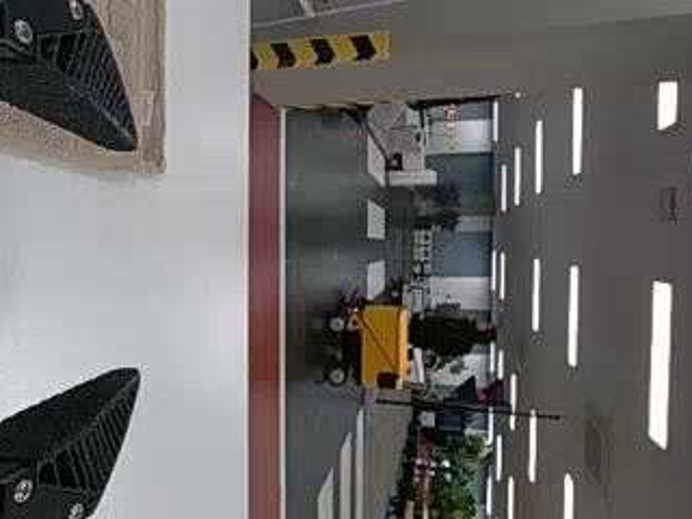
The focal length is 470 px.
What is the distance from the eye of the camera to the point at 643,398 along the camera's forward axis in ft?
13.308

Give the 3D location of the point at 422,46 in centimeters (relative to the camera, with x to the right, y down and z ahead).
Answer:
(33.3, -93.4, 206.6)

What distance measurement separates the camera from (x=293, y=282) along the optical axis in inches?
136.74

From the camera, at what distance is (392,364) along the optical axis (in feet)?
14.121

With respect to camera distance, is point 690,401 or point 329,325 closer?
point 690,401

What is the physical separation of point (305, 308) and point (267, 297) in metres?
0.926

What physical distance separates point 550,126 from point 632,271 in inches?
156.31

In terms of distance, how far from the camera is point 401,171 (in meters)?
9.236

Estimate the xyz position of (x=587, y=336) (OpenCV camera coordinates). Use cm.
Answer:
(283.5, 90.6, 568.2)

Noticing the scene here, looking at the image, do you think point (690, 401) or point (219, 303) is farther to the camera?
point (690, 401)

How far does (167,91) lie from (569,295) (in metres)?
6.697

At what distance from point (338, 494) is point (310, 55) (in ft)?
14.497

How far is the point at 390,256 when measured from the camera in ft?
30.794

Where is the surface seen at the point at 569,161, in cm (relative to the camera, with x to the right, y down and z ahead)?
(303.2, -134.2, 652.7)

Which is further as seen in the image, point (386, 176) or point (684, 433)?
point (386, 176)

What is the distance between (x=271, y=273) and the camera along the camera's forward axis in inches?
117.83

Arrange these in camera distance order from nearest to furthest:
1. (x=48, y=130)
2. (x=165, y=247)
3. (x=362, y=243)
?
(x=48, y=130), (x=165, y=247), (x=362, y=243)

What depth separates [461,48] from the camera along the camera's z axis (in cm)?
209.8

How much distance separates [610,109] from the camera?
4.967 metres

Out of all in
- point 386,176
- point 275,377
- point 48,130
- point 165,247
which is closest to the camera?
point 48,130

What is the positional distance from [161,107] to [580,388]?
21.401 ft

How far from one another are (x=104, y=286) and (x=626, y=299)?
16.445 ft

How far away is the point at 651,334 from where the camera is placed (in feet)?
12.825
